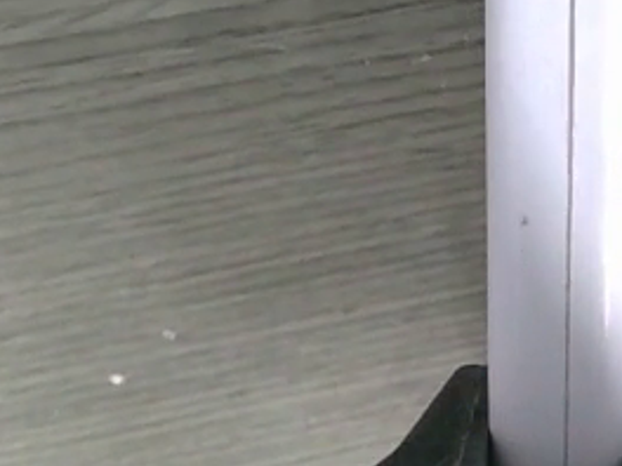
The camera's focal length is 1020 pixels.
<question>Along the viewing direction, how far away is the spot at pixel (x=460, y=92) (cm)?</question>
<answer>16.3</answer>
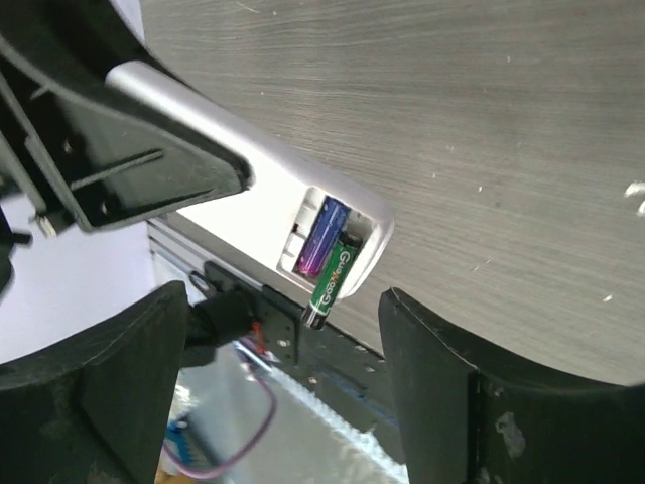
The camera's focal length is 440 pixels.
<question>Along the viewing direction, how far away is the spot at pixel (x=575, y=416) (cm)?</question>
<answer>5.0</answer>
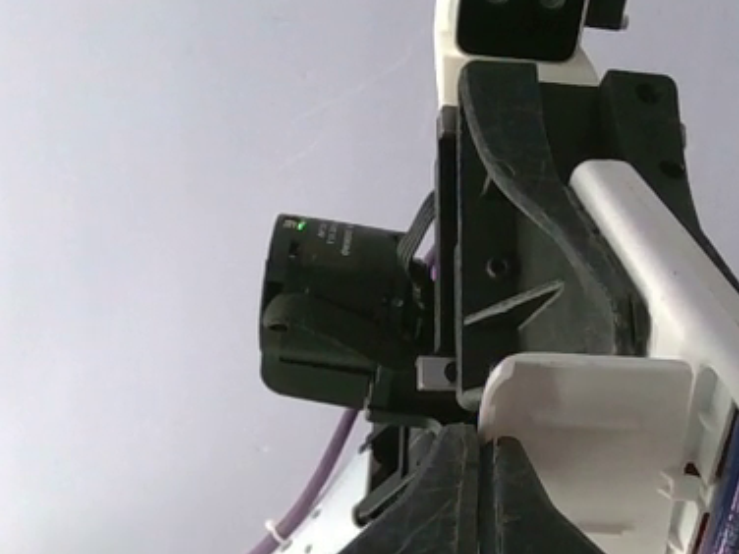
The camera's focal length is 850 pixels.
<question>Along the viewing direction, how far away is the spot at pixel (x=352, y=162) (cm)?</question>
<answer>71.9</answer>
